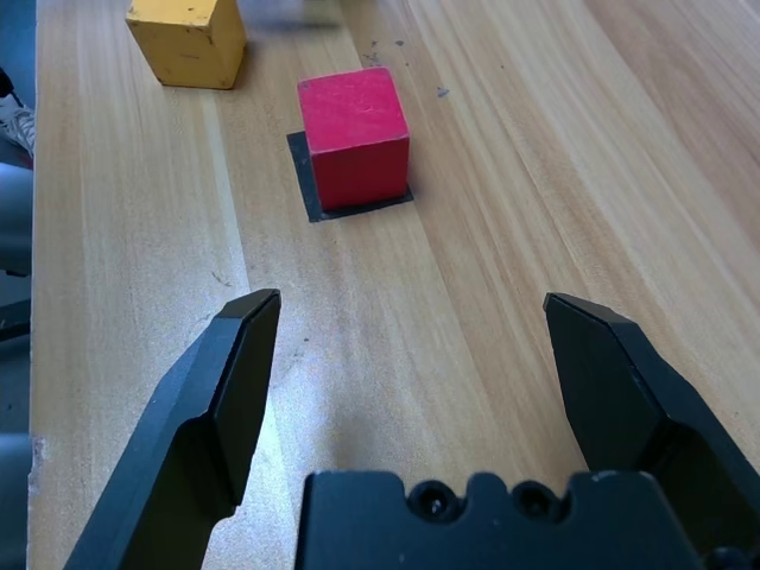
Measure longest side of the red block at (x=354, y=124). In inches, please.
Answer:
2.2 inches
